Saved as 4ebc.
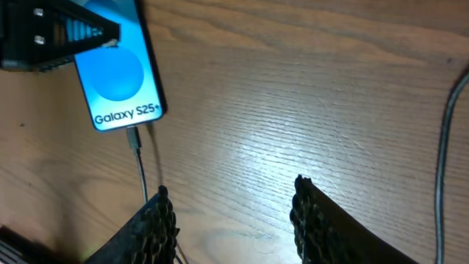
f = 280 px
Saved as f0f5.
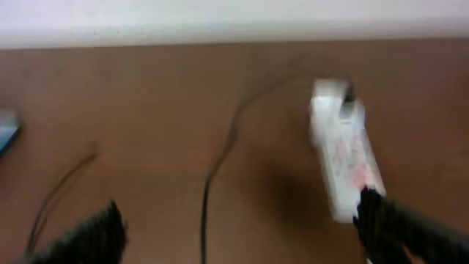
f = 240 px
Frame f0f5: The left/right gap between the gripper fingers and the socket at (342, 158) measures 153 mm right.
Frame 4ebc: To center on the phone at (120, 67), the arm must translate left.
